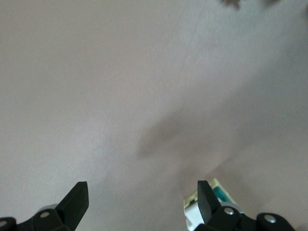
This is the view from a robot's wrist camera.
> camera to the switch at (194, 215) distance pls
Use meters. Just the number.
0.182
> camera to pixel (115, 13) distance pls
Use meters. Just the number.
0.195
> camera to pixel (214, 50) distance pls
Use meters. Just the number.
0.185
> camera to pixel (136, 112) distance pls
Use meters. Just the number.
0.203
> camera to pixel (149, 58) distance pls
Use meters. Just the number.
0.195
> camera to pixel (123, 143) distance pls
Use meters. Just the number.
0.208
